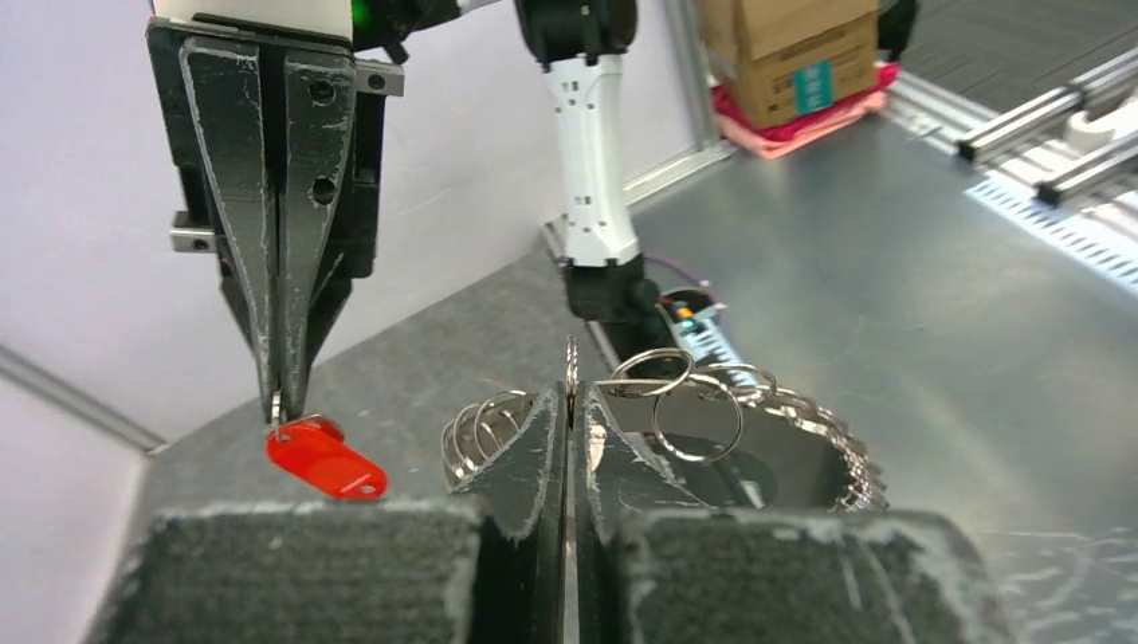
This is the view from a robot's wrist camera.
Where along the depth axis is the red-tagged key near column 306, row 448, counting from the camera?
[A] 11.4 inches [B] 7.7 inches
[B] 7.7 inches
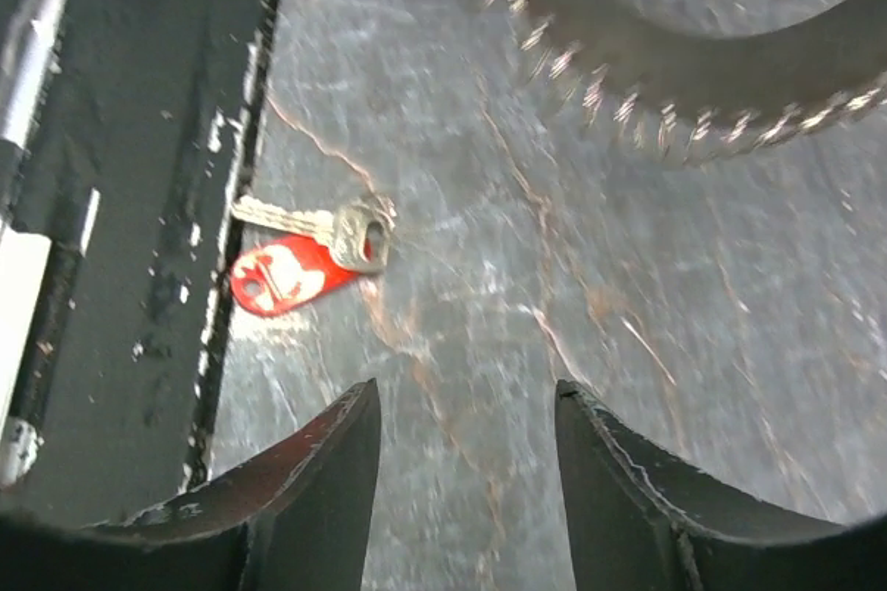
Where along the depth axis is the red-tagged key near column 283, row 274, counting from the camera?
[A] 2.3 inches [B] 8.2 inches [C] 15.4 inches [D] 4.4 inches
[B] 8.2 inches
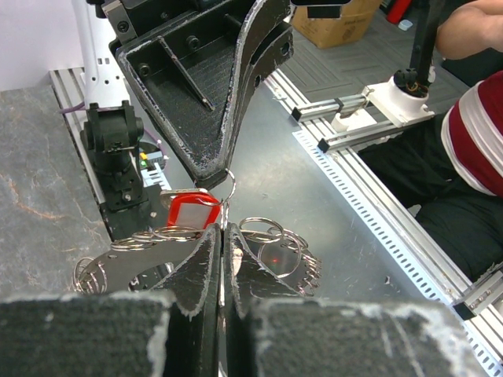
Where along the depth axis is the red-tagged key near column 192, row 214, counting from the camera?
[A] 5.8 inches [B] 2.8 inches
[A] 5.8 inches
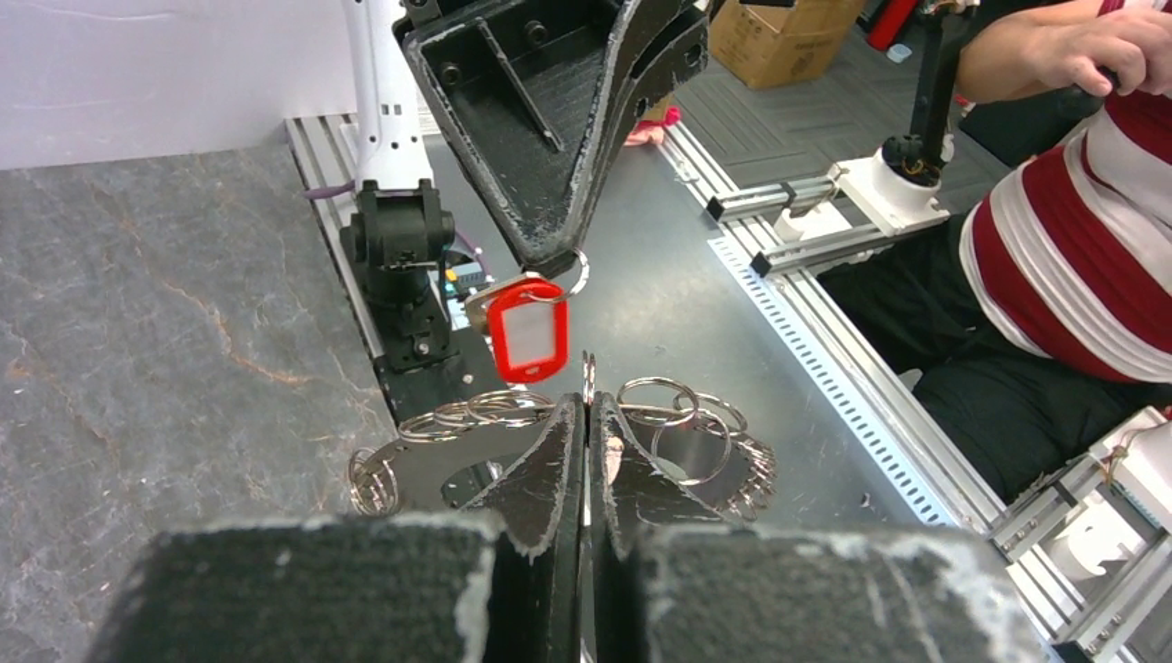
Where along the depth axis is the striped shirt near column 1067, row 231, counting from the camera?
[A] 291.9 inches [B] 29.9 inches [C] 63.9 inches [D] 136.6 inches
[B] 29.9 inches
